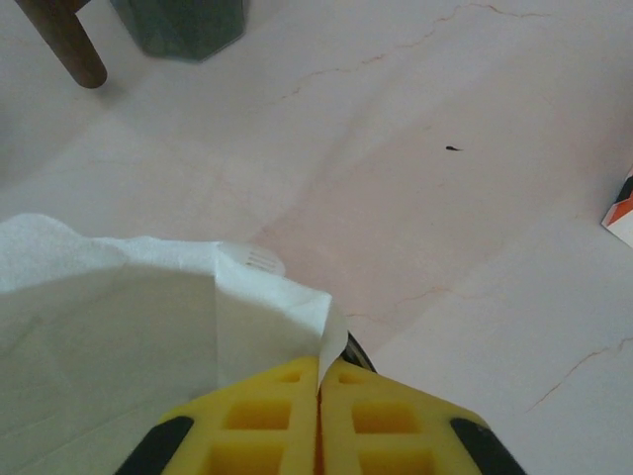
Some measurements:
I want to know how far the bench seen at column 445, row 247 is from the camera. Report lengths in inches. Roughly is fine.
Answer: 10in
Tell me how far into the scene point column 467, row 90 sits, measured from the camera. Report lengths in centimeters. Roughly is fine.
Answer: 27cm
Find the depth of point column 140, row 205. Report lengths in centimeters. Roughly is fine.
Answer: 25cm
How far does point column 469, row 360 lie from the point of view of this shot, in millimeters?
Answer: 256mm
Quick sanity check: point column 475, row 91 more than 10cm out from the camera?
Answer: Yes
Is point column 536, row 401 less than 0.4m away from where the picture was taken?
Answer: Yes
